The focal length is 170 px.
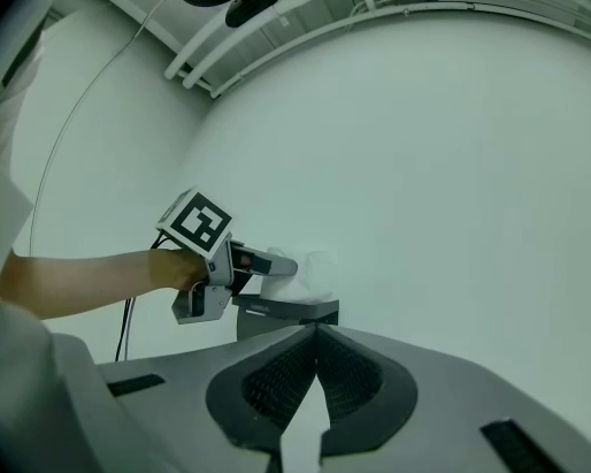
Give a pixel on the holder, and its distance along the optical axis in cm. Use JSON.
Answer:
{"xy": [285, 309], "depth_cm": 23.6}

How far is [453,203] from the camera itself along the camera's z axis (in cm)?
22.1

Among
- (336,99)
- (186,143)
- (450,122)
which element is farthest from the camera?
(186,143)

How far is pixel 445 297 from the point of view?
19.3cm

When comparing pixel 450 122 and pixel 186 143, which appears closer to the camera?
pixel 450 122

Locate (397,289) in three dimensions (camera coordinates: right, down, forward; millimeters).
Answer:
(159, 84, 237)

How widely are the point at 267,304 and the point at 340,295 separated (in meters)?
0.125

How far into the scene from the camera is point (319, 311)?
22.1 centimetres

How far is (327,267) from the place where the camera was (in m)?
0.309

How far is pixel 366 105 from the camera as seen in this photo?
39.0 cm

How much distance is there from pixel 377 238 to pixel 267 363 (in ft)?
0.885

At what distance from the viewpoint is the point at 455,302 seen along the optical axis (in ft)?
0.597

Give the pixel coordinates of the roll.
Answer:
(311, 280)

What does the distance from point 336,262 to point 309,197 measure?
0.541ft

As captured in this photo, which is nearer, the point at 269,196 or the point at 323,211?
the point at 323,211

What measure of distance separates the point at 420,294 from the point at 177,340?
77.8 cm

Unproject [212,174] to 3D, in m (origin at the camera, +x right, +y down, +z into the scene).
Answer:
(-0.367, -0.270, 0.720)

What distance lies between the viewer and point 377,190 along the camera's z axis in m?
0.305

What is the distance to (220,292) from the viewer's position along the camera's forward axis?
0.218 meters
